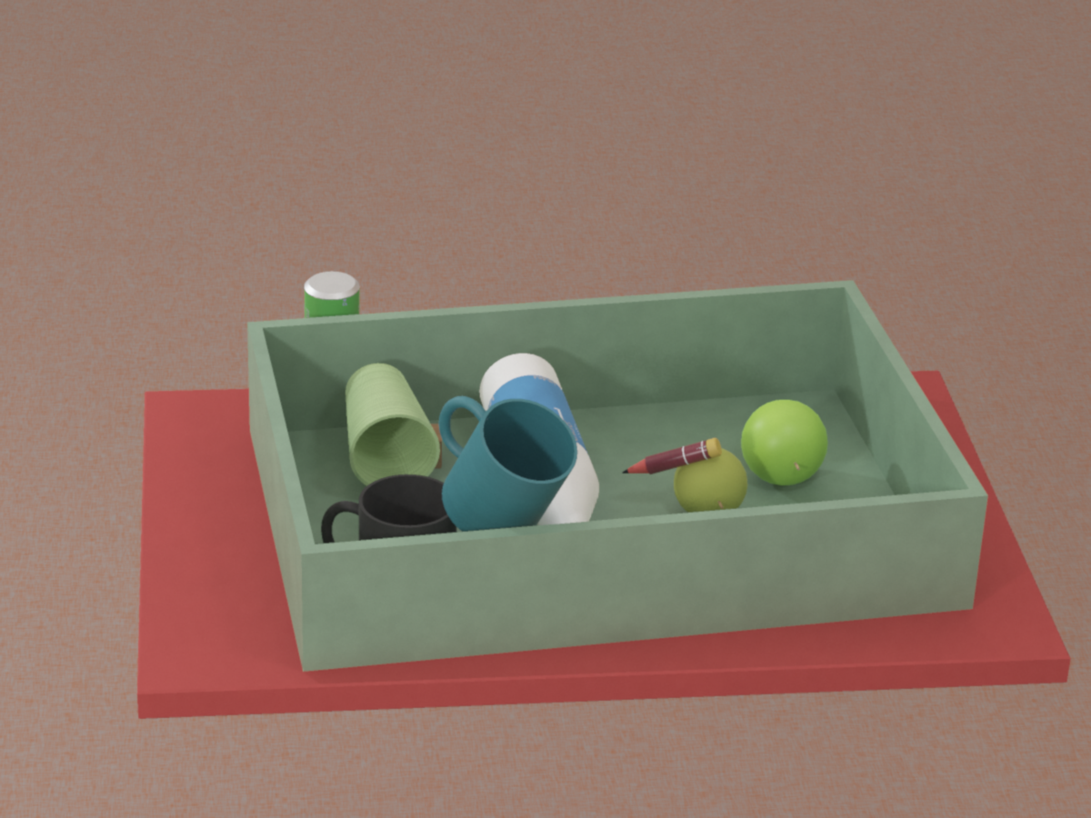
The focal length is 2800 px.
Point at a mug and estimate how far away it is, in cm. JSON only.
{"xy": [516, 449], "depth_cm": 244.5}
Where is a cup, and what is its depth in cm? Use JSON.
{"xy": [387, 426], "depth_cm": 267.1}
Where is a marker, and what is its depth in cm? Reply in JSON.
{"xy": [677, 457], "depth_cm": 256.5}
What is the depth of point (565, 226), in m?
4.63
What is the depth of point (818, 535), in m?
2.42
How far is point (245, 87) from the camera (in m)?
5.06
